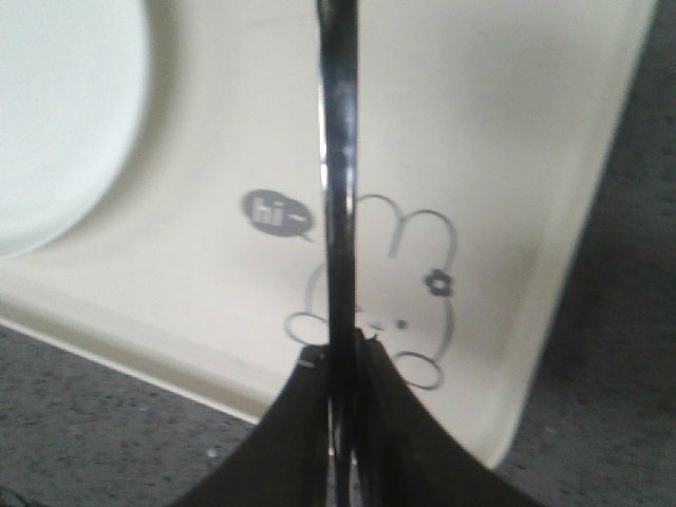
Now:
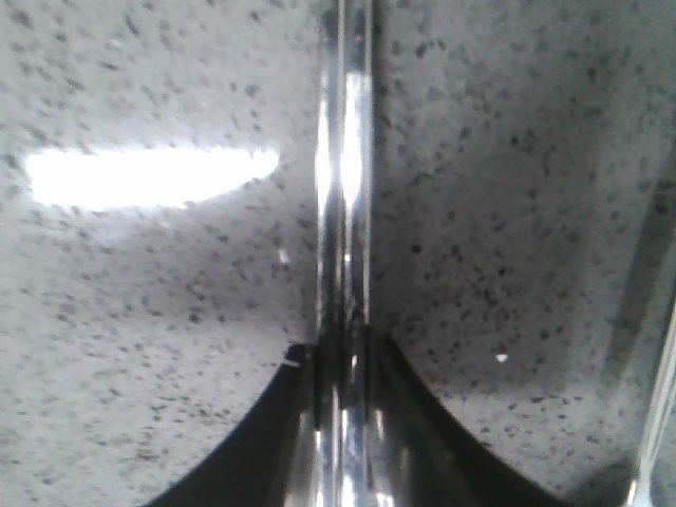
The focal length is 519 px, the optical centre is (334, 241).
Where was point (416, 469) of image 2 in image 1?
on the gripper
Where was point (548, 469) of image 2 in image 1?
out of view
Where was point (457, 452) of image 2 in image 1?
on the gripper
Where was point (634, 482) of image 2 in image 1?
out of view
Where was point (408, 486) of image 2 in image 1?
on the gripper
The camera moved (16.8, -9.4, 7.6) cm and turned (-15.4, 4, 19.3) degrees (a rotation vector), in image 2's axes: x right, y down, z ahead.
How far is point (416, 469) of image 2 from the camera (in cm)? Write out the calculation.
Match in image 1: it moves with the camera, so can't triangulate
Estimated depth ≈ 6.8 cm
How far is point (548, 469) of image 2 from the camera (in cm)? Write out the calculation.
Match in image 1: out of view, so can't triangulate
Estimated depth ≈ 14.2 cm
